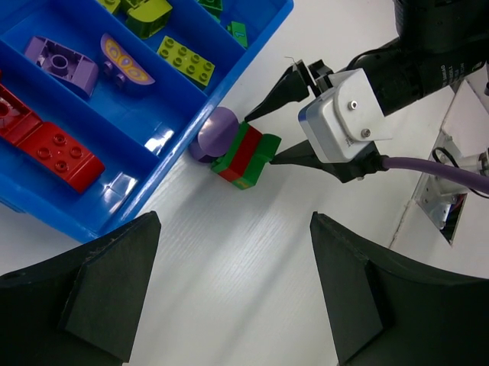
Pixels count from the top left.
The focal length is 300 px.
Q: Could the gripper sweep through the whole left half of the photo and hit the part of the bright blue plastic divided tray seen at x=99, y=125?
A: yes
Q: Would a hand coming straight in from the left edge of the frame pass the purple rounded lego seen at x=212, y=141's horizontal position before reaching the purple brick seen at x=70, y=66's?
A: no
Q: Working right-to-left across the frame, which of the purple brick seen at x=70, y=66 and the purple rounded lego seen at x=212, y=141 gets handled last, the purple brick seen at x=70, y=66 or the purple rounded lego seen at x=212, y=141?
A: the purple brick
Q: Rotate this image 180 degrees: would the purple rounded lego seen at x=212, y=141 then appear higher than the purple brick seen at x=70, y=66?
A: yes
